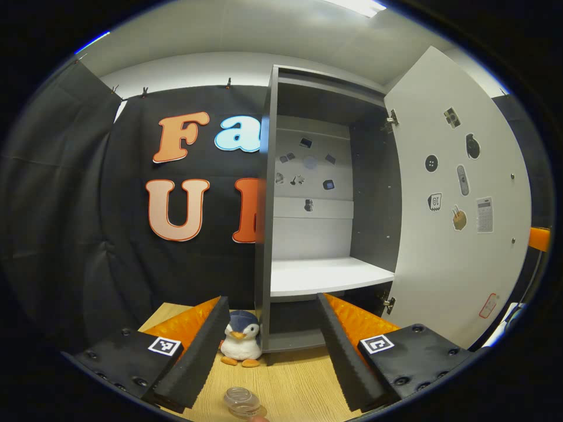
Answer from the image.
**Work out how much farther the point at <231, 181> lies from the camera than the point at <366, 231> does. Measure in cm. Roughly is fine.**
17

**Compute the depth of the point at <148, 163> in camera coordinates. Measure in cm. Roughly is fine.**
72

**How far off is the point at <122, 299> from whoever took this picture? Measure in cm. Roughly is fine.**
60

